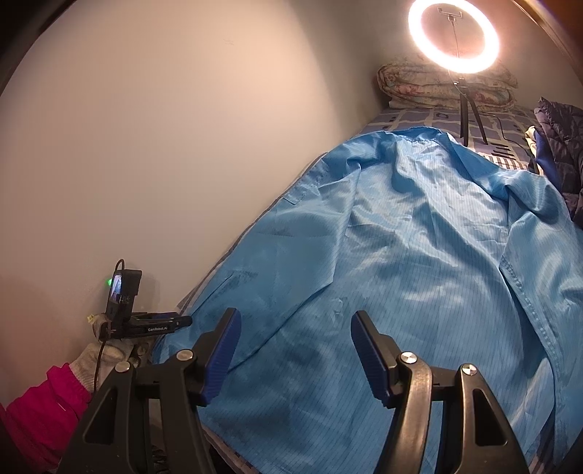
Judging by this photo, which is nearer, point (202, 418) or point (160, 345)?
point (202, 418)

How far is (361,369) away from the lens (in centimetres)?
22.9

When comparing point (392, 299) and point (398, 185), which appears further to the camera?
point (398, 185)

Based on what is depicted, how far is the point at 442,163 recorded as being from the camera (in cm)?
41.9

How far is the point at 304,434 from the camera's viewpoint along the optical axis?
198mm

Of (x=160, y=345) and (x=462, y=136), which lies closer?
(x=160, y=345)

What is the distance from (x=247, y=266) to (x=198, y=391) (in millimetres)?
373

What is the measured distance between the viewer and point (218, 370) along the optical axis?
88 millimetres

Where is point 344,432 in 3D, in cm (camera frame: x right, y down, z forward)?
(6.0, 20.0, 18.4)

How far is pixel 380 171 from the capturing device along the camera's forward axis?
1.669 ft

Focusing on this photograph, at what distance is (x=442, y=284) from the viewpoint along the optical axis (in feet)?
0.845

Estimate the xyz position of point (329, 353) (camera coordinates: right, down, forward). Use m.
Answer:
(0.049, 0.127, 0.259)

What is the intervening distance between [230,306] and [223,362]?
30.2 cm

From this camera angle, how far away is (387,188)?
0.449 m

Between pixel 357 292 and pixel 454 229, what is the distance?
0.655ft

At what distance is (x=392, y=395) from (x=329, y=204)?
41.5 cm

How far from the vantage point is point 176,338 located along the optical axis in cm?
36.3

